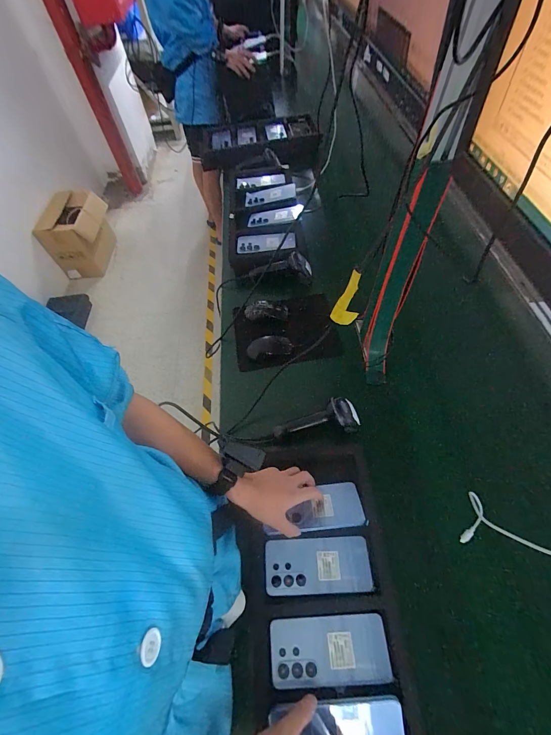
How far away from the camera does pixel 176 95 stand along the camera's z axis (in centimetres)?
153.3

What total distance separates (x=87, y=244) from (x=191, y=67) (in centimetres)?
104.4

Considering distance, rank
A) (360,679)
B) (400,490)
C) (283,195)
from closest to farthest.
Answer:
(360,679) < (400,490) < (283,195)

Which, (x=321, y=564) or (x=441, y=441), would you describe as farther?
(x=441, y=441)

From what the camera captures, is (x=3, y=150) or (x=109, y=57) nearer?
(x=3, y=150)

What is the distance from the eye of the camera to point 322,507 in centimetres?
52.7

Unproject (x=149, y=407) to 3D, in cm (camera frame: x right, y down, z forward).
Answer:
(-17.1, 5.4, 41.3)

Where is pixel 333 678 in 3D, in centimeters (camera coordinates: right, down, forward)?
(8.2, 43.9, 42.9)

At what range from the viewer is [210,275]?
1885 mm

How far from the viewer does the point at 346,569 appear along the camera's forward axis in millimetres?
491

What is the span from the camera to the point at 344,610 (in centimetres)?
46.7

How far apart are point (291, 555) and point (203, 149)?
4.756 feet

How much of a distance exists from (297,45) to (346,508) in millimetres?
2158

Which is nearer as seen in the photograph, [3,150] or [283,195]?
[283,195]

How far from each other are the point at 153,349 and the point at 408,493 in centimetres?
144.1

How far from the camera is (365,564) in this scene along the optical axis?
0.492 metres

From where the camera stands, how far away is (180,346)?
1.642 metres

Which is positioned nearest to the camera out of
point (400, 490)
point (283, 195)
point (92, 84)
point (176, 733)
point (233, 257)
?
point (176, 733)

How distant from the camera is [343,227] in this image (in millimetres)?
887

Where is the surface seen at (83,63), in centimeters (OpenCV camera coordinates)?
(-113.3, -179.0, 178.8)

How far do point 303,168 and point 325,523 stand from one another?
113.9 cm

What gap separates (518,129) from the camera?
0.261m

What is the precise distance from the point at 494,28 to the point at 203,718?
0.740 m
